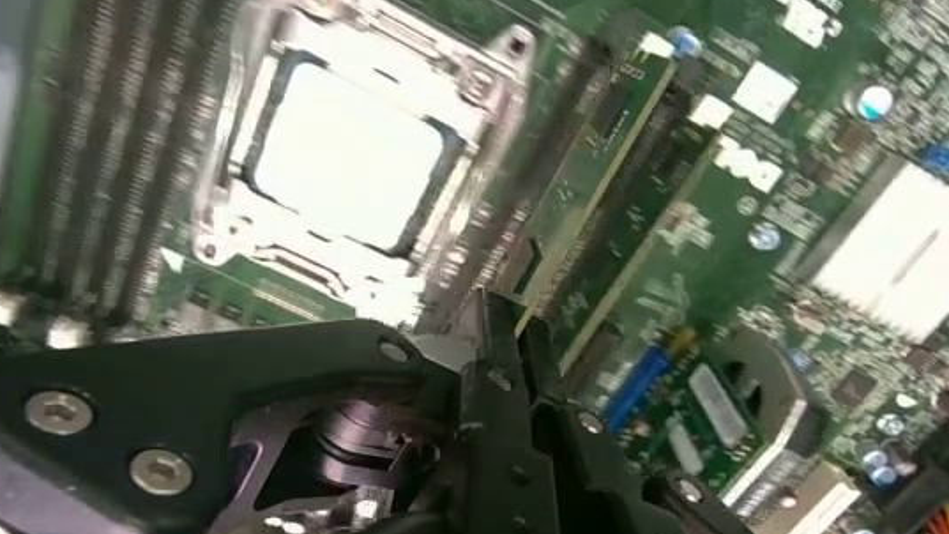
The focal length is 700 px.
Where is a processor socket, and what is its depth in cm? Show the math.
Position in the image: (370, 124)
Opposite edges: (312, 286), (401, 8)
Span in pixels = sqrt((401 - 312)**2 + (286 - 8)**2) = 292 px
Physical span ~ 8.4 cm
Distance from the camera = focal length * physical span / span in pixels = 700 * 8.4 / 292 = 20.1 cm
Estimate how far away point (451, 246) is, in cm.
21.3
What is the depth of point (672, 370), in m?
0.217
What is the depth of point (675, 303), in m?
0.223
